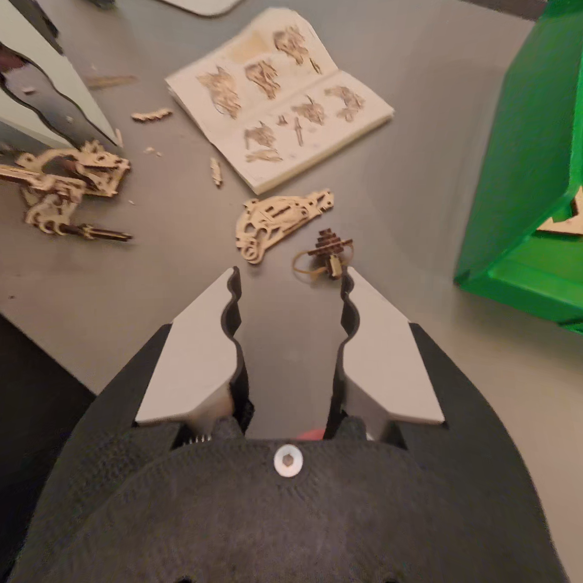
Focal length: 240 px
How much distance separates the camera from the point at (393, 18)?
Answer:
~30 cm
What's the depth to the point at (166, 59)?
Answer:
~29 cm
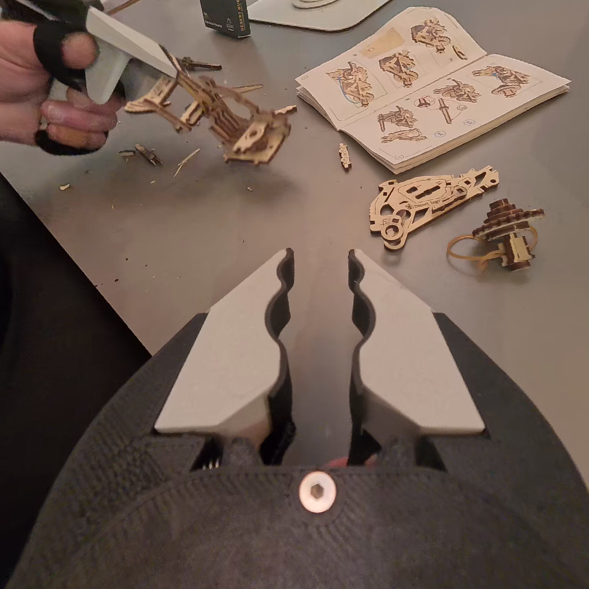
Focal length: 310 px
How much distance separates the camera from the point at (344, 31)?
Answer:
~36 cm
What's the depth to the point at (387, 279)?
Answer:
~11 cm
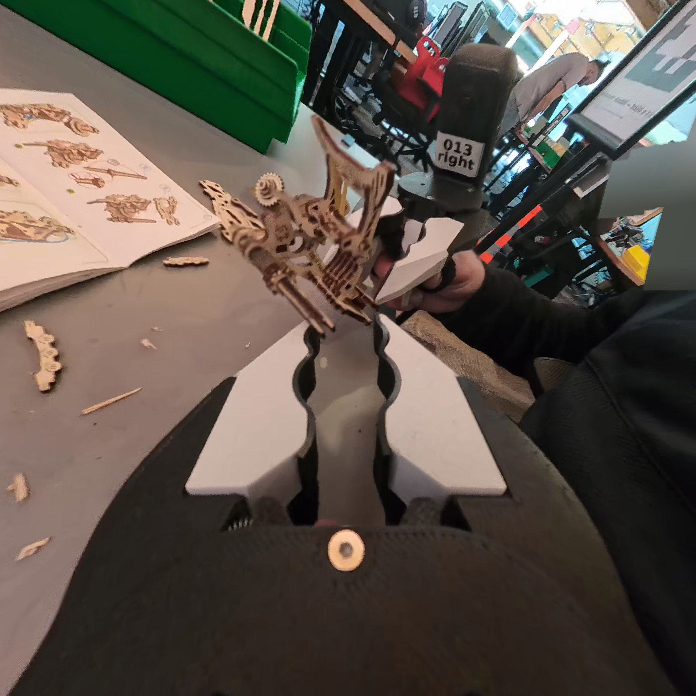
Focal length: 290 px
How much distance separates the camera from the point at (507, 248)?
Answer:
~238 cm
What's the depth to the point at (460, 307)?
Answer:
~31 cm
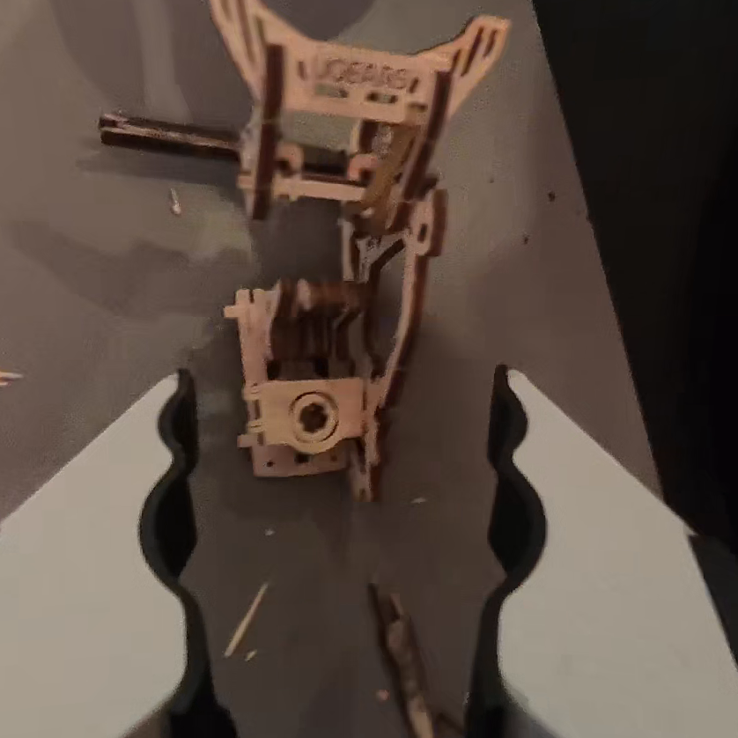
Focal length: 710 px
How much distance separates the camera from the point at (286, 376)?
Answer:
~19 cm
What's the depth to the point at (161, 682)?
Answer:
~7 cm
